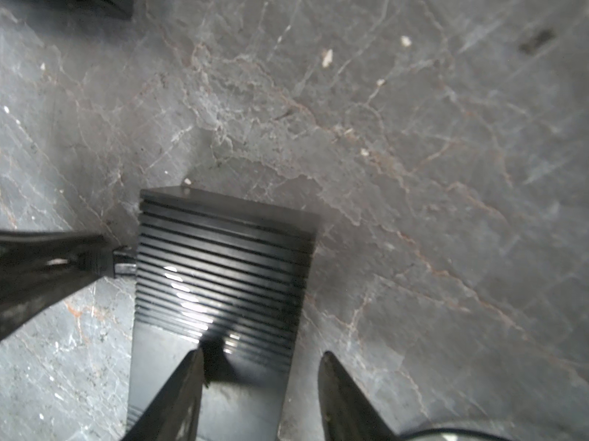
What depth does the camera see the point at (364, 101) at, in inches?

around 3.9 inches

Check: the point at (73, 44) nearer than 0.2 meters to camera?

yep

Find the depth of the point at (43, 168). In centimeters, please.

around 11.9 centimeters

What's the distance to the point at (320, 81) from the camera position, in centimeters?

around 9.8 centimeters

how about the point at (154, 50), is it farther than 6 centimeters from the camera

yep

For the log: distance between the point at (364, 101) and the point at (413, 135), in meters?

around 0.021 meters

